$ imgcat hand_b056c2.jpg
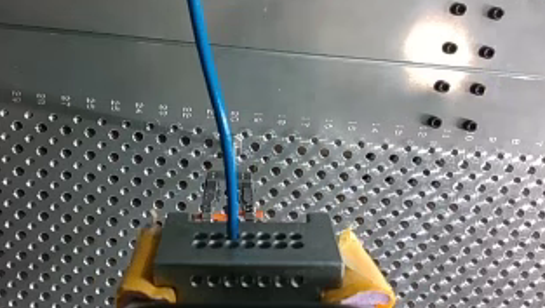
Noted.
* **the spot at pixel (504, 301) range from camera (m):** 0.51
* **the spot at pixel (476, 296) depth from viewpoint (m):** 0.50
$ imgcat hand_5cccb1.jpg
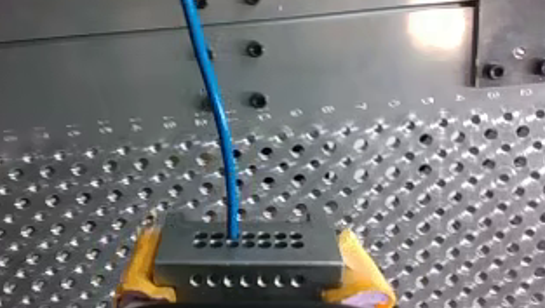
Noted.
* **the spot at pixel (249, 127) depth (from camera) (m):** 0.33
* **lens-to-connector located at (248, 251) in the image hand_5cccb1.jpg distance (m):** 0.12
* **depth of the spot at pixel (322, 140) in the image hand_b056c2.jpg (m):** 0.45
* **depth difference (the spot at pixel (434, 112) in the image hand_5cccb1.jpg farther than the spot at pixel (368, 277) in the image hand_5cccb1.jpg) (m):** 0.22
